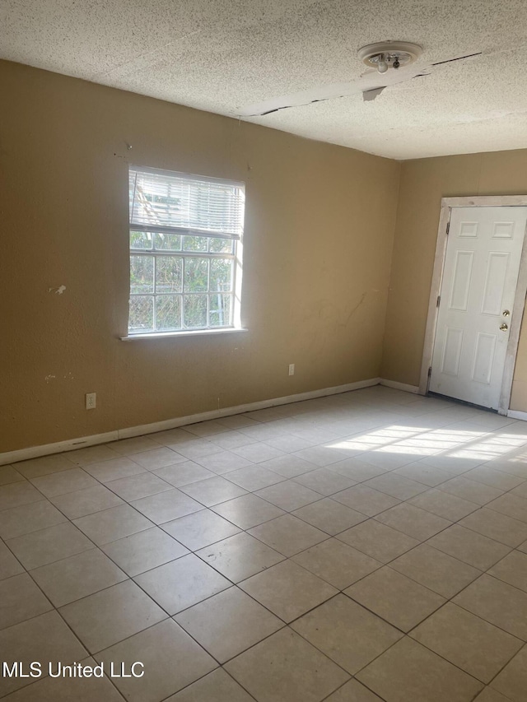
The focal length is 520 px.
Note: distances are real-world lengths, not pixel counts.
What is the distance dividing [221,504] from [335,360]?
9.18ft

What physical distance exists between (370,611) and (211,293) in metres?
2.80

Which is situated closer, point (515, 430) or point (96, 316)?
point (96, 316)

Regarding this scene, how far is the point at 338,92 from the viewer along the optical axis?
10.8 ft

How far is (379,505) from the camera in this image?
306cm

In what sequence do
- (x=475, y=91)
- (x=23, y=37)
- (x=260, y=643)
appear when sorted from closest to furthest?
(x=260, y=643) → (x=23, y=37) → (x=475, y=91)

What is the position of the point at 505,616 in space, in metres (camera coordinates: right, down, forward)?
(1.01, 1.11, 2.16)

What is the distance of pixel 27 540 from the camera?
2.52m

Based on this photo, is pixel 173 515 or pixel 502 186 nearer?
pixel 173 515

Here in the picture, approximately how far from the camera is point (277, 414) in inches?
186

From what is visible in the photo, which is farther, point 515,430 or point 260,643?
point 515,430

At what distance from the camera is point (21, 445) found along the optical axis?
11.2 feet

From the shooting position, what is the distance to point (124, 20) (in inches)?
93.1

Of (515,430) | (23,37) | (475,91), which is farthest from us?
(515,430)

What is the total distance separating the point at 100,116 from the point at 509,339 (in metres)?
4.00

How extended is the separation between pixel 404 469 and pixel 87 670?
2.45 m

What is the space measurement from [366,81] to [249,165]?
141cm

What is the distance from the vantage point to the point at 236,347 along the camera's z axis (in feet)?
14.8

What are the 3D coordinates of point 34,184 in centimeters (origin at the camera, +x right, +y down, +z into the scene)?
(-142, -103, 321)

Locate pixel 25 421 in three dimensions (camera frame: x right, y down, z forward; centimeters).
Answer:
(-157, 47, 340)

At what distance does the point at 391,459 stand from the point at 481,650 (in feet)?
6.08

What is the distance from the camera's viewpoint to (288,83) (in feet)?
10.3

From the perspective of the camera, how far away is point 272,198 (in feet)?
14.8
